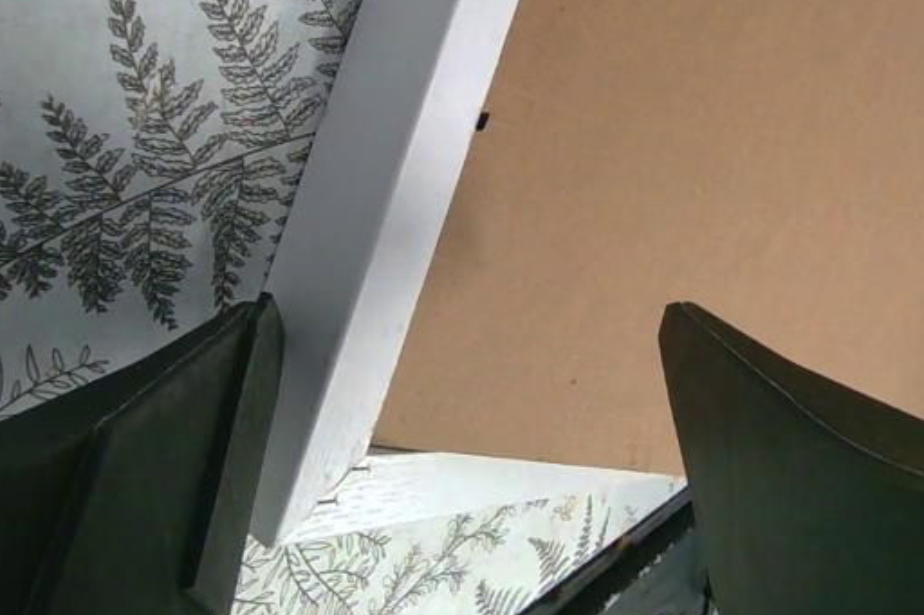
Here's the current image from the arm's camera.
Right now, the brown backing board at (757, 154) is 12.9 centimeters from the gripper tips.
